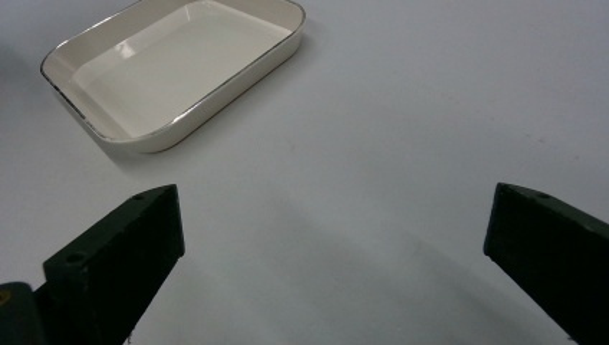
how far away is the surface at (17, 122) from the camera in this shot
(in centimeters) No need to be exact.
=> 21 centimeters
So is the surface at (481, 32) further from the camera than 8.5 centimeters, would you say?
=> yes
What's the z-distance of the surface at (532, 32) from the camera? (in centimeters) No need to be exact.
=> 19 centimeters
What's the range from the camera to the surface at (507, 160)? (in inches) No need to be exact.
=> 6 inches
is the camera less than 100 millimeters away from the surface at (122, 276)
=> yes
